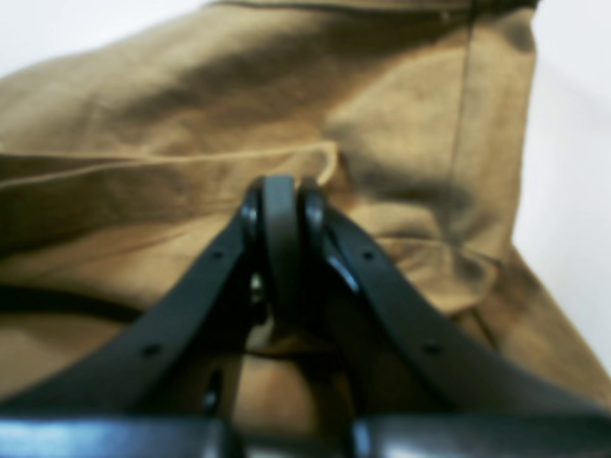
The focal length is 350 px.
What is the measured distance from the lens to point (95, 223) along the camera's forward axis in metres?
0.131

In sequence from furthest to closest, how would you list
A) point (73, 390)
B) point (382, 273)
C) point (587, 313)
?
point (587, 313)
point (382, 273)
point (73, 390)

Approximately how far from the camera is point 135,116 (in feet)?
0.453

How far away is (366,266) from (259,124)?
3.42 inches

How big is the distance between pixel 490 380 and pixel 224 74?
0.135 m

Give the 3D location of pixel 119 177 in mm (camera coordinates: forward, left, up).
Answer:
(128, 69, 19)

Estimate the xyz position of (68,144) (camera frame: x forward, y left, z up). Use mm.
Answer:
(137, 96, 34)

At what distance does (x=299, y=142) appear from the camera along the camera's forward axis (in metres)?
0.137

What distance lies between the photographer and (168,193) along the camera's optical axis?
0.131m

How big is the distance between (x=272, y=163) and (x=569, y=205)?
106 millimetres

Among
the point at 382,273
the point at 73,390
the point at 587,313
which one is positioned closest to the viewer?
the point at 73,390

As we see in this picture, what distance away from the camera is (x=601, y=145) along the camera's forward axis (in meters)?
0.130

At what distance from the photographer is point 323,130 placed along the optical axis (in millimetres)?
137

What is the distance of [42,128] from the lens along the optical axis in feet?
0.452

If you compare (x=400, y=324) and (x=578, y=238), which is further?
(x=578, y=238)

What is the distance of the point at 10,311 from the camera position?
0.131 metres

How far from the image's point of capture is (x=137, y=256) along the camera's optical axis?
12.8 cm

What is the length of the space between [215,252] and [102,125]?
9.3 cm

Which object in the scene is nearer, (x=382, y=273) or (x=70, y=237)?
(x=382, y=273)

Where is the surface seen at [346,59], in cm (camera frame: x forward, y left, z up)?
(14.1, -1.6, 6.8)

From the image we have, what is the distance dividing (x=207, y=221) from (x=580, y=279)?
5.06 inches

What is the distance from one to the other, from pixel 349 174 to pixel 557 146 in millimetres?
78

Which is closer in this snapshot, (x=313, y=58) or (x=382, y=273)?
(x=382, y=273)
